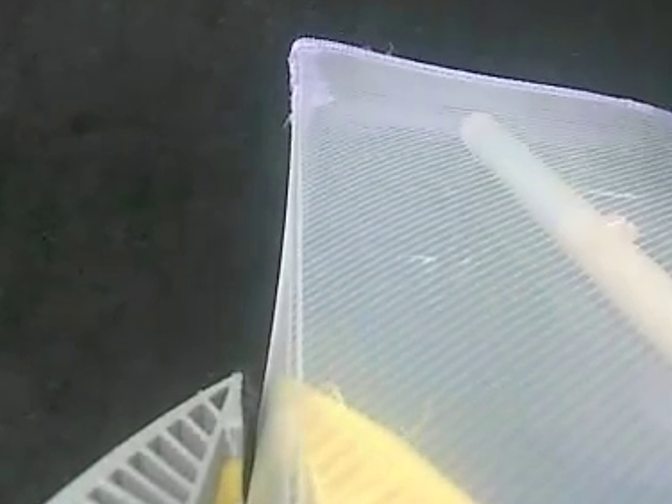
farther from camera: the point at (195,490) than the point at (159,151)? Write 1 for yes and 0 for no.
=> 0
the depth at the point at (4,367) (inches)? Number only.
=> 9.7
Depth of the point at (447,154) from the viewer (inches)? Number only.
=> 9.9
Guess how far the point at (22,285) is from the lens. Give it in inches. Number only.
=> 9.7
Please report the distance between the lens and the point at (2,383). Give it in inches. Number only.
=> 9.7
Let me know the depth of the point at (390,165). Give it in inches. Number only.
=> 9.7
